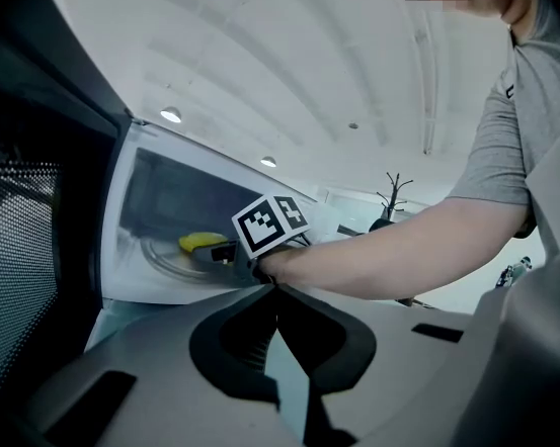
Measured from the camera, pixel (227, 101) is 3273 mm away.
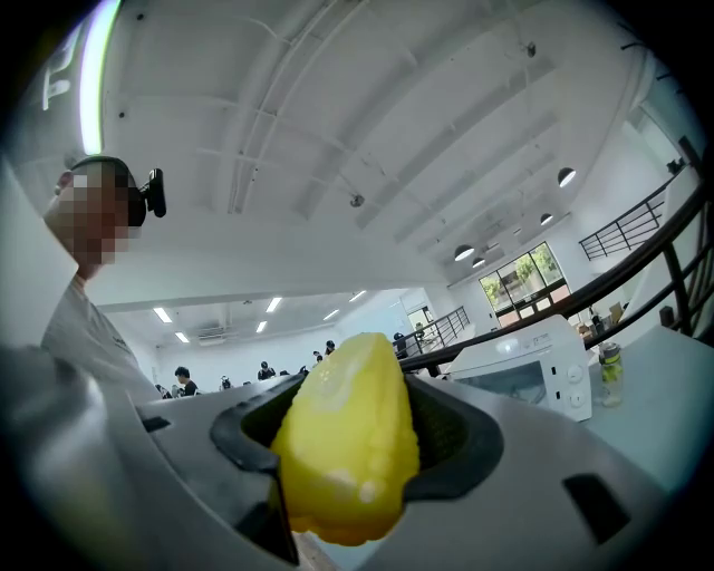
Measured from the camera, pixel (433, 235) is 4558 mm away.
